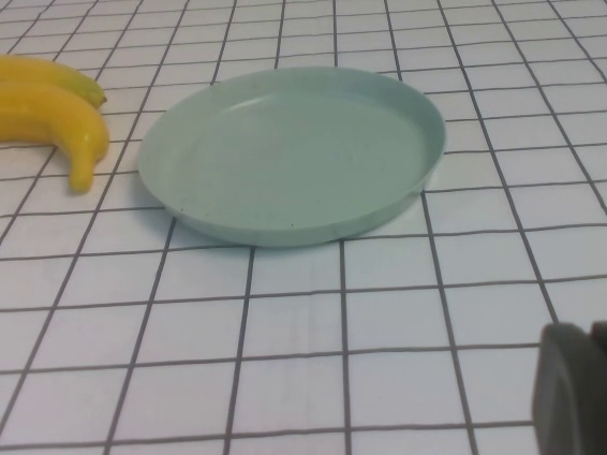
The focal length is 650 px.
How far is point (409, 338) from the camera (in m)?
0.30
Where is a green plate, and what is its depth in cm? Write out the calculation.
Location: (290, 152)
Opposite edges: (138, 157), (441, 157)
Size in the image = 441 - 138 = 303 px
Actual size ≈ 18.2 cm
Distance = focal length · actual size / size in the image = 650 · 18.2 / 303 = 39.0 cm
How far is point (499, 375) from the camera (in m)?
0.28
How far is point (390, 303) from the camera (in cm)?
31.5
